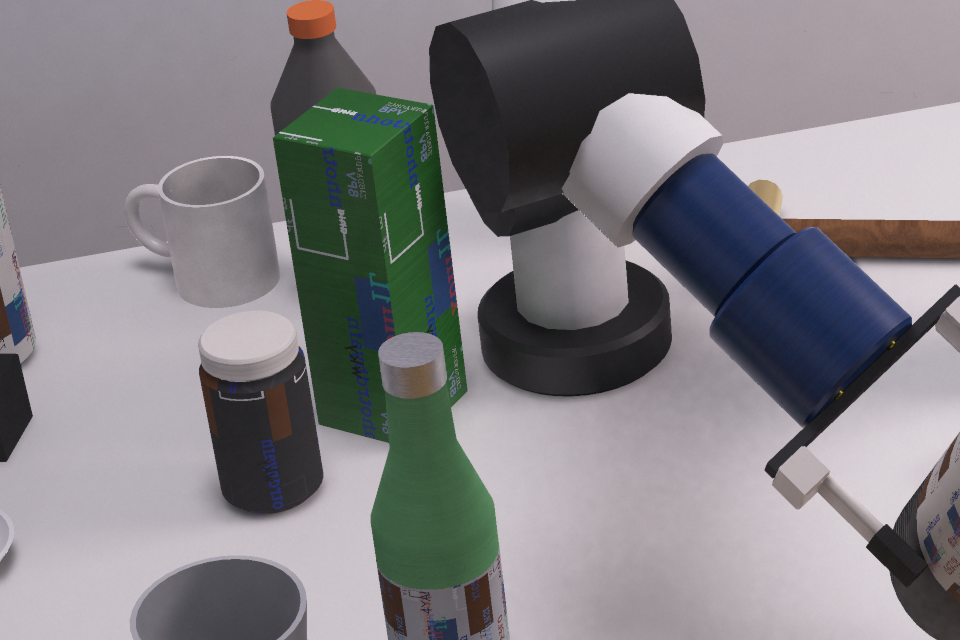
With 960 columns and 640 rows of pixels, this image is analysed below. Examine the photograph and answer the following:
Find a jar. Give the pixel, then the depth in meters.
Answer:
(260, 412), 1.335 meters

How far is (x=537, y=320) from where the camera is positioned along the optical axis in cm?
146.0

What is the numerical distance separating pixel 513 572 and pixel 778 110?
76.0 centimetres

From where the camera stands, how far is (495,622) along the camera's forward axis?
1144mm

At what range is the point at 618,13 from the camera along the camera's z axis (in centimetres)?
108.2

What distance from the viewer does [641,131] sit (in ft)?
3.50

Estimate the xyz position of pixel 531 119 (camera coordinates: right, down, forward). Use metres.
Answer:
(0.023, -0.090, 1.060)

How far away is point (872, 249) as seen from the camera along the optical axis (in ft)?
5.07

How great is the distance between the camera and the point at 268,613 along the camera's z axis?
118.3 cm

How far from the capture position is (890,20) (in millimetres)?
1939

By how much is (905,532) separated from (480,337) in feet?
1.52

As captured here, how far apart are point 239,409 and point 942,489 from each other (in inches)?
18.82

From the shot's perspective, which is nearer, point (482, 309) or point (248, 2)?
point (482, 309)

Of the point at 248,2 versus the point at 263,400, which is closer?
the point at 263,400

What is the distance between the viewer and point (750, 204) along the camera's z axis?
1.07m

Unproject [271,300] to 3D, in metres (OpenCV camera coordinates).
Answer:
(-0.141, -0.013, 1.588)

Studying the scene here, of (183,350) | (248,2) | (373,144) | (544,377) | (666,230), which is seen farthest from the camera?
(248,2)

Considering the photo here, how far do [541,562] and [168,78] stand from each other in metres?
0.68

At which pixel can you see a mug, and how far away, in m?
[213,230], 1.555 m
